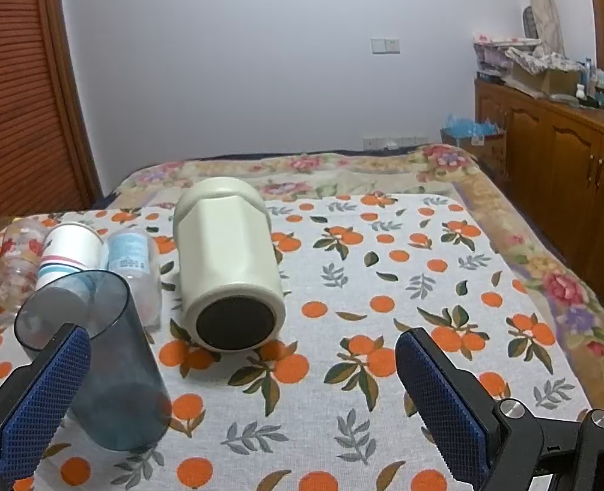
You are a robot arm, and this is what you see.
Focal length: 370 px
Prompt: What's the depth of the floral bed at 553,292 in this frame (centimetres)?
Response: 66 centimetres.

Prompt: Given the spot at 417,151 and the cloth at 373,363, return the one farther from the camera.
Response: The spot at 417,151.

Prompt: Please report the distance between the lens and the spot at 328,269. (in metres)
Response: 0.35 metres.

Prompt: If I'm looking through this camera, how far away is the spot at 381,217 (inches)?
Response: 17 inches.

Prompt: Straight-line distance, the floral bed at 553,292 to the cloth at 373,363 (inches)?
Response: 25 inches.

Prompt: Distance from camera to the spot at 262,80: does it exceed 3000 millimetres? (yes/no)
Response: No.

